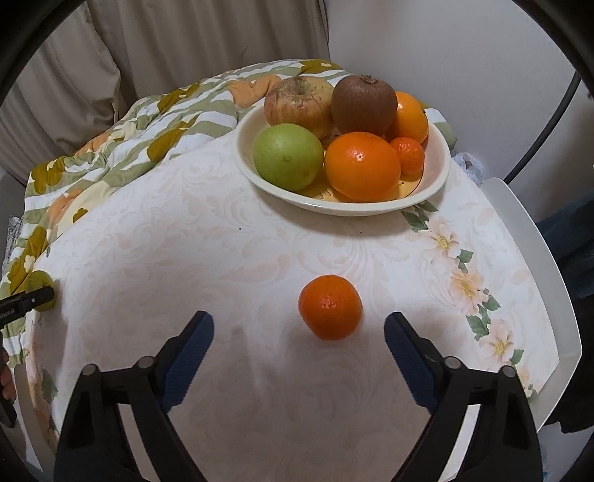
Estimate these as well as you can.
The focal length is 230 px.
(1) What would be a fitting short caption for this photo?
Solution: Robot gripper reaching toward fruit on a table
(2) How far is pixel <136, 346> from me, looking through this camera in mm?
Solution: 138 millimeters.
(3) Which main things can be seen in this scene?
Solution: Gripper jaws, assorted fruit, a bowl, floral table covering, patterned fabric, curtain
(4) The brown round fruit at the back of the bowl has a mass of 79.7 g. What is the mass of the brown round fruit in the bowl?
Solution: 79.7 g
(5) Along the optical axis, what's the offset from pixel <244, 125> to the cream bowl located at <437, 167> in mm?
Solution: -35 millimeters.
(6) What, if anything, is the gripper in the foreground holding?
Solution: The gripper in the foreground is open and holding nothing.
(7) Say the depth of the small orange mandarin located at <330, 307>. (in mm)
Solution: 113 millimeters.
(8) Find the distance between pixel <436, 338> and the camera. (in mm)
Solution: 126 millimeters.
